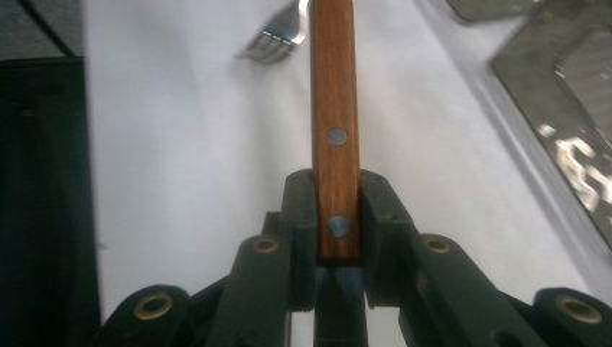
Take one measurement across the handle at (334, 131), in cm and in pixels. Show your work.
Real span ~ 1.3 cm
Opposite edges: (311, 132), (356, 131)
Apparent span = sqrt((356 - 311)**2 + (132 - 131)**2) = 45 px
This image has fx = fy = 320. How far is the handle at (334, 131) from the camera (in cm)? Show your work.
Distance from the camera = focal length * real span / apparent span = 320 * 1.3 / 45 = 9.2 cm
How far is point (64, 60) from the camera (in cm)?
29.9
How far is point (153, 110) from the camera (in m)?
0.158
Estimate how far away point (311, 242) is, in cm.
7.1
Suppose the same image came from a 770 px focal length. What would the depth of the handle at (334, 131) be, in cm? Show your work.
Distance from the camera = focal length * real span / apparent span = 770 * 1.3 / 45 = 22.2 cm
